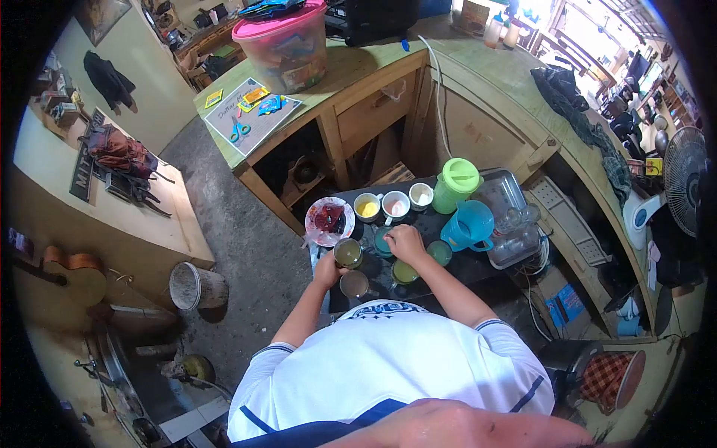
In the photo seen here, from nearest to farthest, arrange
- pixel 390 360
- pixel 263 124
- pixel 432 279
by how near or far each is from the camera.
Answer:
1. pixel 390 360
2. pixel 432 279
3. pixel 263 124

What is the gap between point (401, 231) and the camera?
0.540m

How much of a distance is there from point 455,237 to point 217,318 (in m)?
1.800

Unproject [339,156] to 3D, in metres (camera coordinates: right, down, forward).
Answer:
(-0.089, -0.235, 0.848)

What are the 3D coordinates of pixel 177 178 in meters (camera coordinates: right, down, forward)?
(-1.948, -0.424, 1.812)

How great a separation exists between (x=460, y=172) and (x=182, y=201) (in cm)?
217.6

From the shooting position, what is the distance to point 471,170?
58.8 centimetres

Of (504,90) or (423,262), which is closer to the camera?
(423,262)

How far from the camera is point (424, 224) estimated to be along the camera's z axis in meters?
0.770

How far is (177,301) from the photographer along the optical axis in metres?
1.142

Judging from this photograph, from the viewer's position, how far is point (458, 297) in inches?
17.69

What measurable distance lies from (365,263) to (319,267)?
172 mm

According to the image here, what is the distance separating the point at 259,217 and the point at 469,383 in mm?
1733

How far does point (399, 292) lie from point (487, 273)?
318 millimetres

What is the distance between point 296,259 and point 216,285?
0.629 metres

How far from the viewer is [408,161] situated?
1.318m

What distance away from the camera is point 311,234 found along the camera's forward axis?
2.312ft

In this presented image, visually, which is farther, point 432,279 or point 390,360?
point 432,279

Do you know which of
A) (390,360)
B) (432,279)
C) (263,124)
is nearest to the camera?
(390,360)

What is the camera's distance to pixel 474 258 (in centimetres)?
70.2

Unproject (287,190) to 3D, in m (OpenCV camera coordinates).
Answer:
(-0.287, -0.106, 0.842)

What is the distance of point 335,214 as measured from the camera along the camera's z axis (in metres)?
0.728
